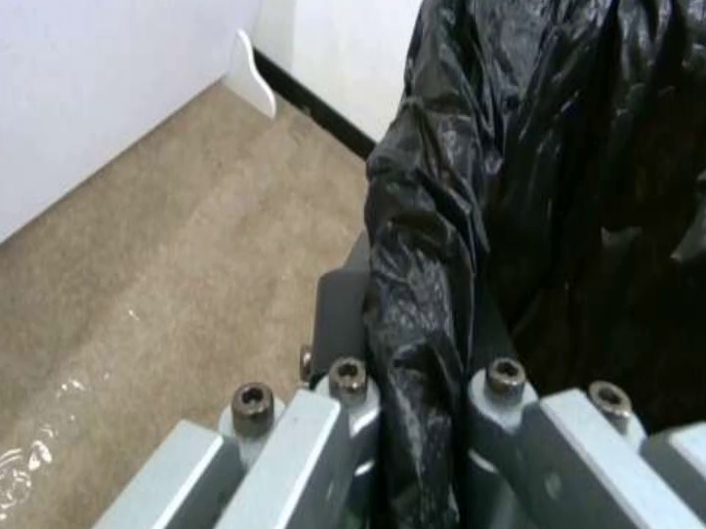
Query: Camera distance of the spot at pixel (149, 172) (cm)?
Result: 82.6
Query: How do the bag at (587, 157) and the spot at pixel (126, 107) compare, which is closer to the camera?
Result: bag at (587, 157)
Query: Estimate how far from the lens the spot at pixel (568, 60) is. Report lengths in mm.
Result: 176
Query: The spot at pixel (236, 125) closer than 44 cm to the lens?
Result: Nope.
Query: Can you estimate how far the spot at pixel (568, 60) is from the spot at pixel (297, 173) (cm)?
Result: 90.5
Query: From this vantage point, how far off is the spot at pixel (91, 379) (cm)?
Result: 57.3
